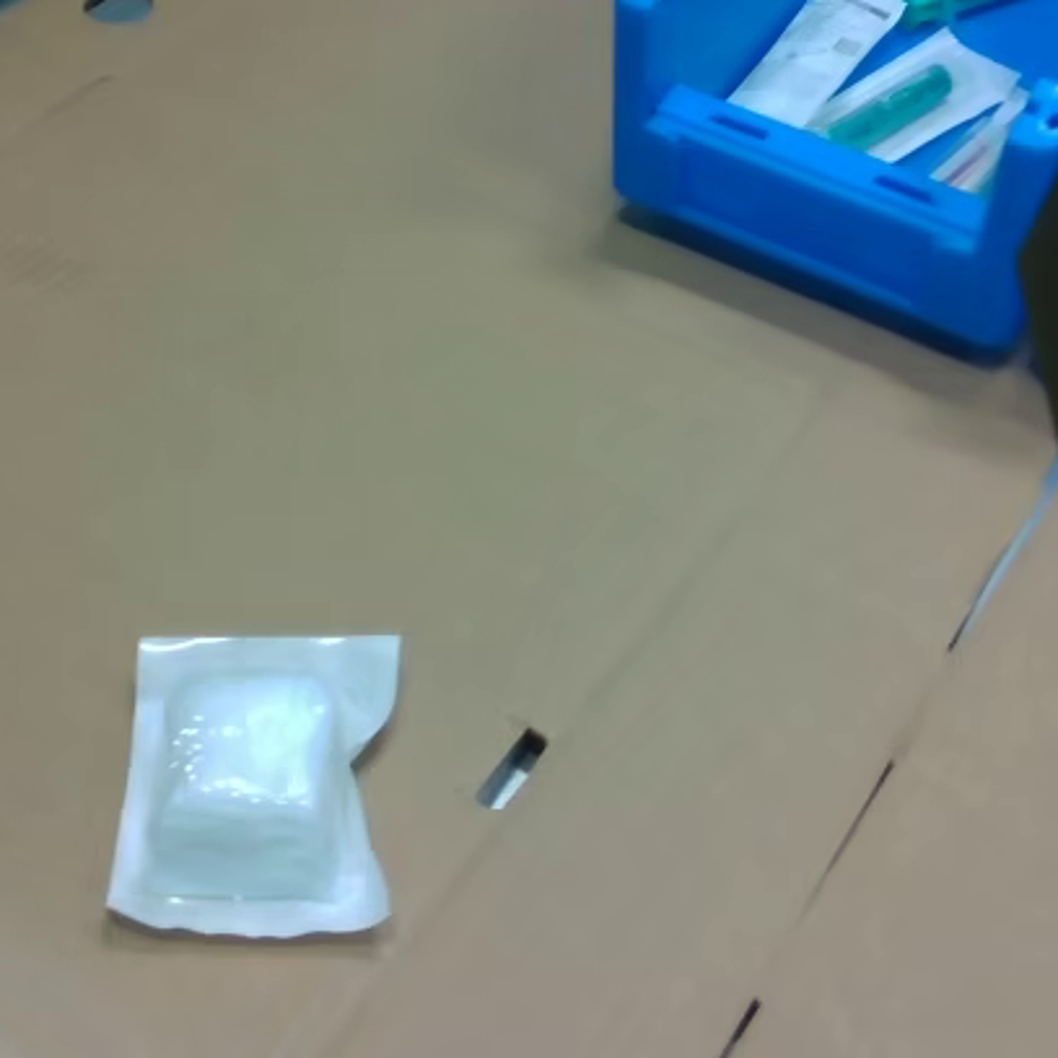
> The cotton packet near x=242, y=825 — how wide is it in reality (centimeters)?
Close to 6.0 centimeters.
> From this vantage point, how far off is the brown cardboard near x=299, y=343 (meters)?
0.547 meters, roughly.
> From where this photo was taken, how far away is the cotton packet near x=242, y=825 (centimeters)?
Depth: 38.2 centimeters.
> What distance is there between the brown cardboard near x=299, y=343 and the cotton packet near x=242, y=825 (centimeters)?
Roughly 20.7 centimeters in a straight line.
